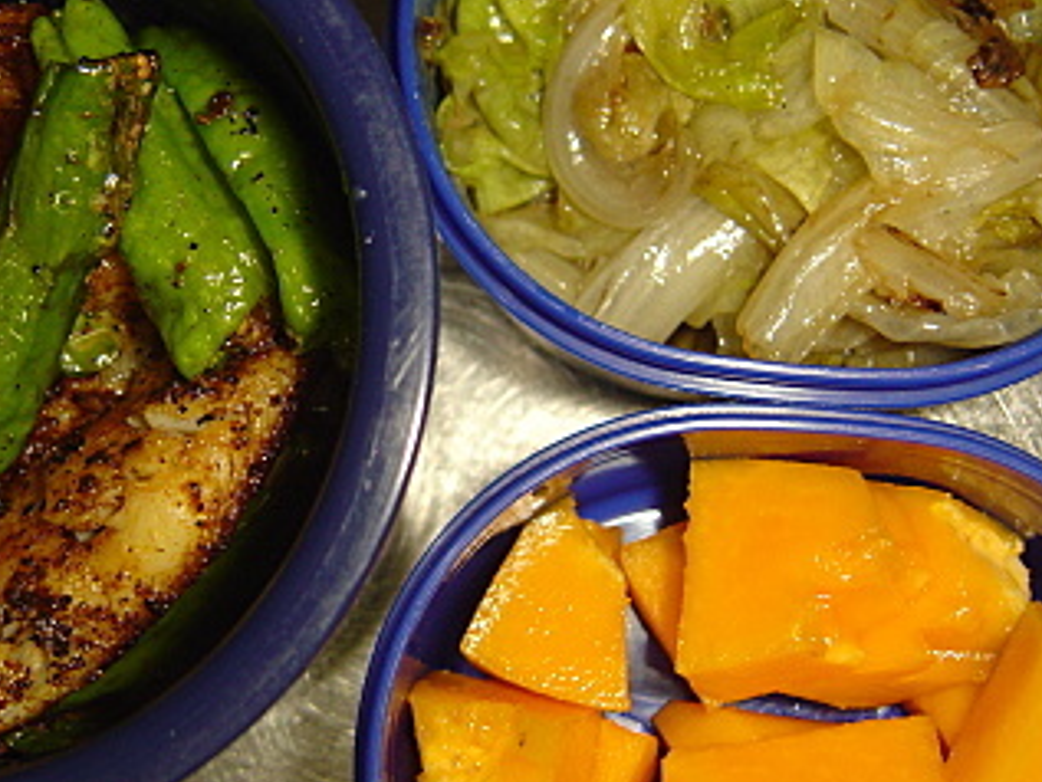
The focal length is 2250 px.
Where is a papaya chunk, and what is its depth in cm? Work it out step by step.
Pixel: (839, 586)
Edges: (685, 573), (1027, 599)
Size in the image = sqrt((1027 - 685)^2 + (599 - 573)^2) = 343 px
True size ≈ 5.0 cm
Depth = focal length * true size / size in the image = 2250 * 5.0 / 343 = 32.8 cm
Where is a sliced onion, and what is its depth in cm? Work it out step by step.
Pixel: (593, 159)
Edges: (576, 27), (636, 228)
Size in the image = sqrt((636 - 576)^2 + (228 - 27)^2) = 210 px
True size ≈ 3.1 cm
Depth = focal length * true size / size in the image = 2250 * 3.1 / 210 = 33.2 cm
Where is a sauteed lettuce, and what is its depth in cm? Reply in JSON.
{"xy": [780, 93], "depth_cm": 33.8}
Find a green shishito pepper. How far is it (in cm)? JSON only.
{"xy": [37, 267], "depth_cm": 29.5}
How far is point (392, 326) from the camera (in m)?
0.276
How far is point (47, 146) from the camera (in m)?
0.289
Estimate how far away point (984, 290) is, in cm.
33.3
